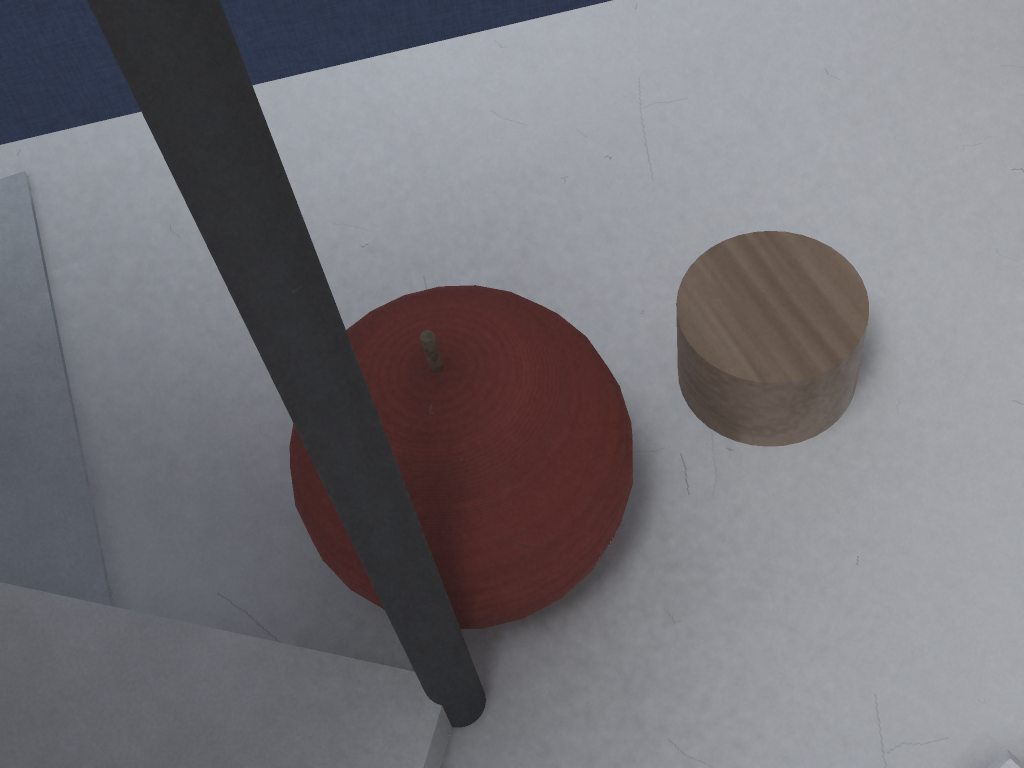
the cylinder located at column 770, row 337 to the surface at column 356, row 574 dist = 10.2 centimetres.
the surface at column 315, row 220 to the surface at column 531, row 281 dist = 6.4 centimetres.
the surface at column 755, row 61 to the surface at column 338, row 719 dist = 21.4 centimetres.
